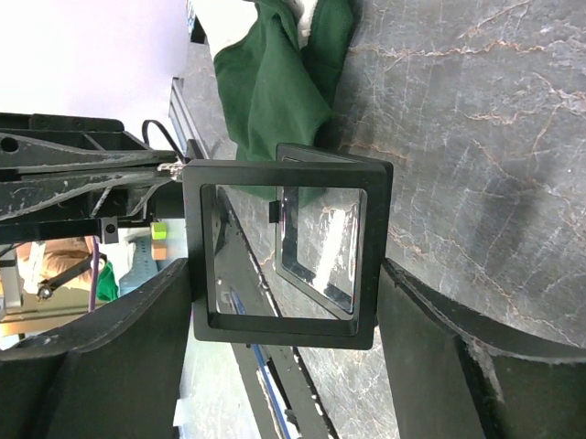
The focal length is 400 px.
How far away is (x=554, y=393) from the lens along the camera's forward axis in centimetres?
5.0

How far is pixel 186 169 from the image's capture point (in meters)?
0.135

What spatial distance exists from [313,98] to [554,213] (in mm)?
128

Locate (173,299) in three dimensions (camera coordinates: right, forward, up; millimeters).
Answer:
(-35, 115, -23)

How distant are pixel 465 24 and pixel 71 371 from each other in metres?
0.178

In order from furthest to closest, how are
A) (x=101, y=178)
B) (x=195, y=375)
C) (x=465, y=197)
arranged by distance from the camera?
(x=195, y=375)
(x=101, y=178)
(x=465, y=197)

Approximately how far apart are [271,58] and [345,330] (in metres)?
0.161

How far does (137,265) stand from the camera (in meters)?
0.827

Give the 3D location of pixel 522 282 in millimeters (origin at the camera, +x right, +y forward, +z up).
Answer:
(82, 141, -22)

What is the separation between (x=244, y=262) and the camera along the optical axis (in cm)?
39.3

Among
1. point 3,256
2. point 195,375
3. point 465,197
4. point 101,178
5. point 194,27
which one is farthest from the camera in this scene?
point 3,256

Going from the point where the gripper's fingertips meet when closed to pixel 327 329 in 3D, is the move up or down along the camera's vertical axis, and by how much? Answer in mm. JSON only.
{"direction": "down", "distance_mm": 24}

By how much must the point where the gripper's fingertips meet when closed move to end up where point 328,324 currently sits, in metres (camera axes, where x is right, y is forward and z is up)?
(0.016, 0.000, -0.022)

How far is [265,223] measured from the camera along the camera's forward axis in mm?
347

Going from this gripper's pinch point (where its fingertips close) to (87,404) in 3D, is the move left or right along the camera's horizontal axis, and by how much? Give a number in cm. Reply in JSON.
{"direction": "left", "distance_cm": 3.2}

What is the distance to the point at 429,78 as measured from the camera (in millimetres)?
178

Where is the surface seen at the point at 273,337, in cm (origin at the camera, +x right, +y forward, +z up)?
(-0.7, 14.8, -4.4)

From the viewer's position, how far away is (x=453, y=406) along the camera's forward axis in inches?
3.00

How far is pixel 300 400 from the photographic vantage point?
0.294m

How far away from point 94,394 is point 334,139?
0.206m

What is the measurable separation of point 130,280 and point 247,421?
0.500 metres

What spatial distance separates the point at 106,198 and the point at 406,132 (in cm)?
17.4

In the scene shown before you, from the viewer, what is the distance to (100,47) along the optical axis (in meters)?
0.634

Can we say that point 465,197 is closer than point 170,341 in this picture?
No

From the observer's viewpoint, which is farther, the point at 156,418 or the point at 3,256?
the point at 3,256

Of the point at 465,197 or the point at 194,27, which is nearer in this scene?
the point at 465,197

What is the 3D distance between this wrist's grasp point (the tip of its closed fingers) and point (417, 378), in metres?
0.066
